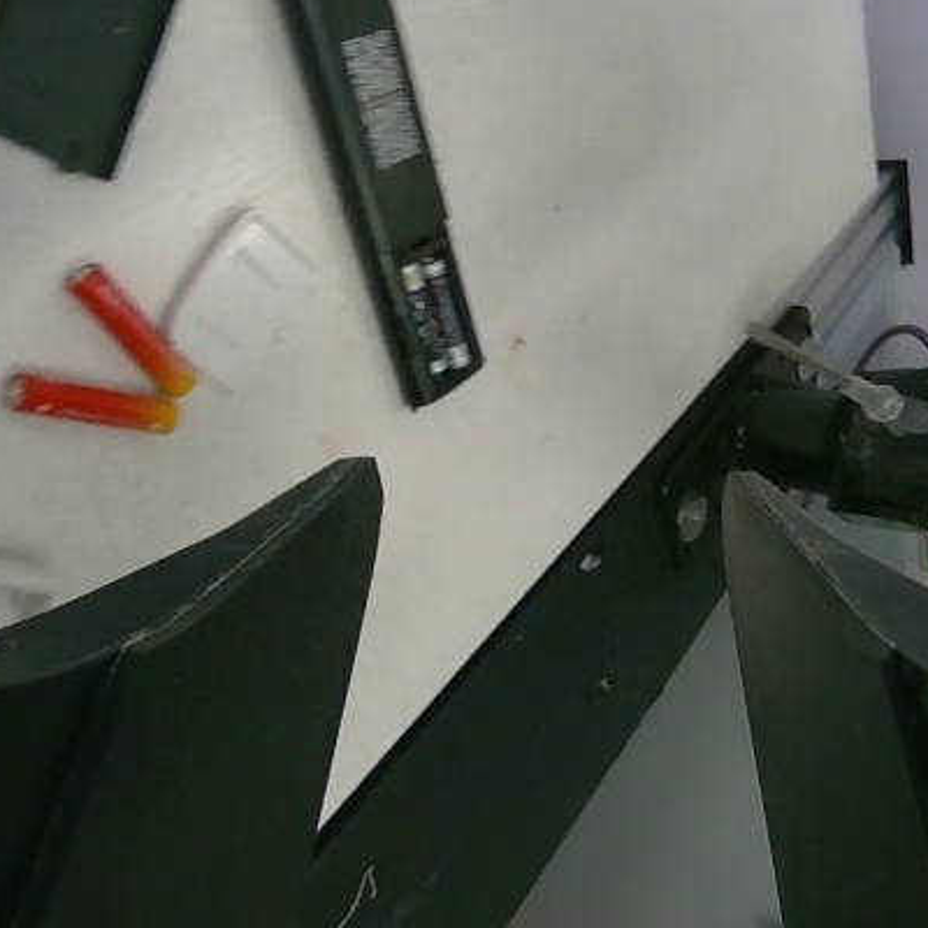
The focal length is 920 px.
Prompt: Which way should I jog the tool to line it up with the red battery at <89, 284>, left or right?
Options: left | right
Response: left

Prompt: How much does the wrist need to advance for the fingertips to be even with the red battery at <89, 284>?
Options: 157 mm | 296 mm | 84 mm
Response: 84 mm

